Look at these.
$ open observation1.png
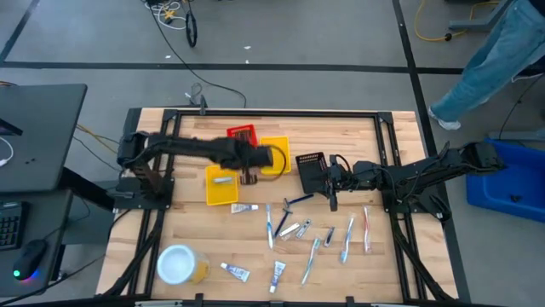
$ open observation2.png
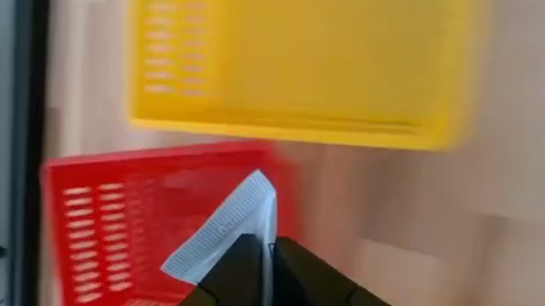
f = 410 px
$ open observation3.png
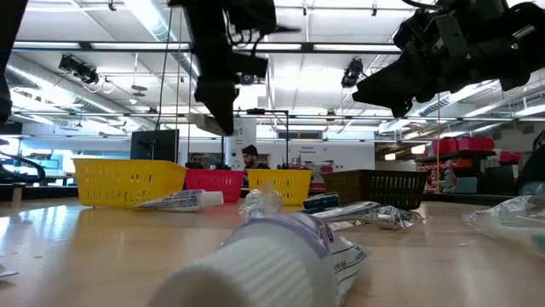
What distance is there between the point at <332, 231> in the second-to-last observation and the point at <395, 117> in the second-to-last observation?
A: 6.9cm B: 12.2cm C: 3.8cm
A
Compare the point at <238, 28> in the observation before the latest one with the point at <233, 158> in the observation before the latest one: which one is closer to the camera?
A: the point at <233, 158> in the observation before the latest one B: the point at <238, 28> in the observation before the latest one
A
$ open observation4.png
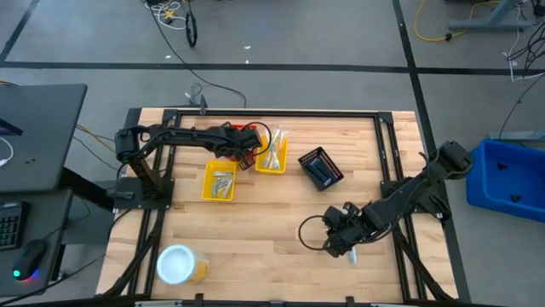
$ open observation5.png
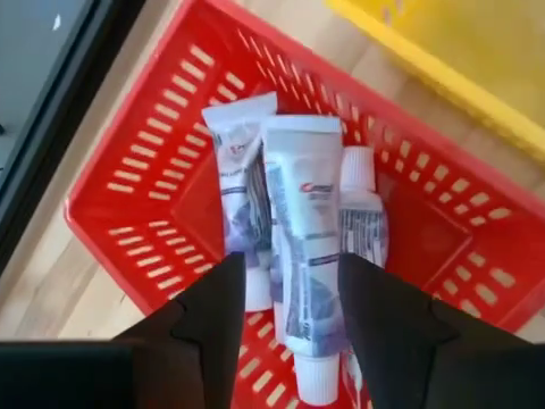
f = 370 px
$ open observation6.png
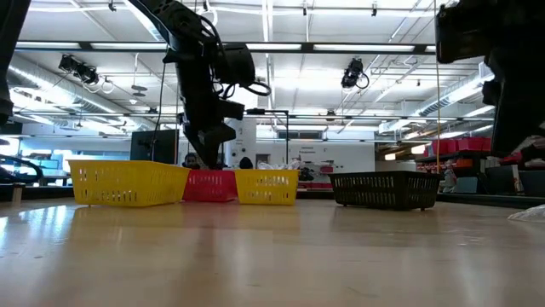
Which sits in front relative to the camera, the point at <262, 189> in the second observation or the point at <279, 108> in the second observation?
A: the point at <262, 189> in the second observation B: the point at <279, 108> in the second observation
A
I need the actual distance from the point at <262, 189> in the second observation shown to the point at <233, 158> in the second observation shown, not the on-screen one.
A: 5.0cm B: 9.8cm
B
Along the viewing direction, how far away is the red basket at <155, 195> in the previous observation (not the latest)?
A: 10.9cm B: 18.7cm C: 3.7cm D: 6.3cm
B
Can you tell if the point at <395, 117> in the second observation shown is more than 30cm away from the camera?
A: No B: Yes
A
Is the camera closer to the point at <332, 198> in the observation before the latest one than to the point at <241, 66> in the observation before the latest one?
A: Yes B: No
A
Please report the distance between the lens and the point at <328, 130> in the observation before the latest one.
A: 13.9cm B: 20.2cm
A
